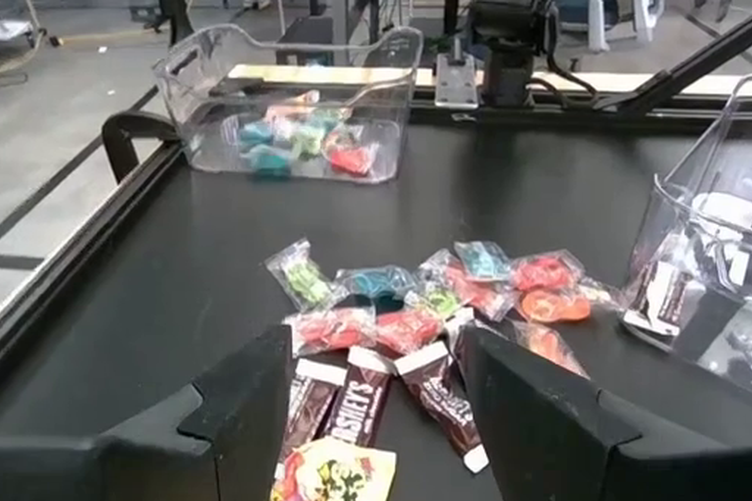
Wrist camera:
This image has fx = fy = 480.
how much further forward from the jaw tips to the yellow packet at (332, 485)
9cm.
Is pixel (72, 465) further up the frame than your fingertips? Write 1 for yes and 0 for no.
0.
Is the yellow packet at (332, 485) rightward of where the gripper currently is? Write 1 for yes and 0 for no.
0
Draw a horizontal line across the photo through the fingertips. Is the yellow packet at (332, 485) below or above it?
Below.
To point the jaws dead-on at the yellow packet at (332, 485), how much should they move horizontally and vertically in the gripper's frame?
1cm to the left, then 12cm down.
